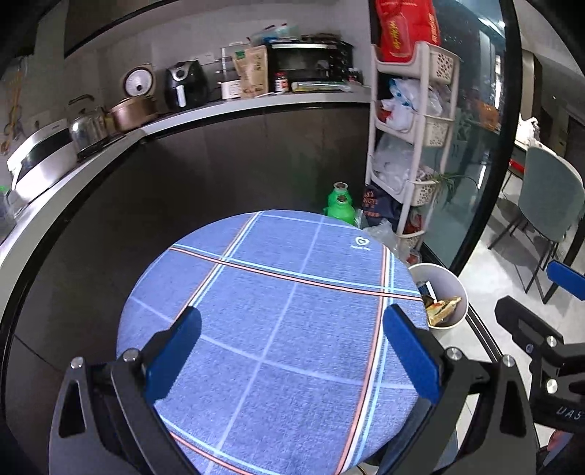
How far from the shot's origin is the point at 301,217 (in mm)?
537

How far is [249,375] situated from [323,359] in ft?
0.354

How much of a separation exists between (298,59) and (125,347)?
5.036 ft

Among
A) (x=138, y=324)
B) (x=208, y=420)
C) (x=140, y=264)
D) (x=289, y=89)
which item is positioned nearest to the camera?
(x=208, y=420)

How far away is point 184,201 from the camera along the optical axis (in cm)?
113.3

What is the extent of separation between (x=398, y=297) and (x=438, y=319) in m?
0.226

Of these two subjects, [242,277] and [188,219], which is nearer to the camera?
[242,277]

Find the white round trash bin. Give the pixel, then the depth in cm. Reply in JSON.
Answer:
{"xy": [452, 289], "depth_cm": 48.9}

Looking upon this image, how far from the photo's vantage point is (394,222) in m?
1.011

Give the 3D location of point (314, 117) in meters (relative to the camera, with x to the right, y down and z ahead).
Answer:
(0.113, -0.657, 1.041)

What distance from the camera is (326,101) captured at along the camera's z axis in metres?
0.983

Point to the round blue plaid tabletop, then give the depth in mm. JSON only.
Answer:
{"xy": [256, 292], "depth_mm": 387}

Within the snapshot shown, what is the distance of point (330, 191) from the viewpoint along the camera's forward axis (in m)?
1.365

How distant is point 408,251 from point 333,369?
96.0 cm

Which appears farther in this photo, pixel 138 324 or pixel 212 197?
pixel 212 197

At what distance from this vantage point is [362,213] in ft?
3.457

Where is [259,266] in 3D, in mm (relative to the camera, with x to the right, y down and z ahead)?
(-66, 43, 432)

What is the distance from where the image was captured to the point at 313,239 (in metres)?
0.479

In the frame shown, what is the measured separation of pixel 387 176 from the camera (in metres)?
0.985
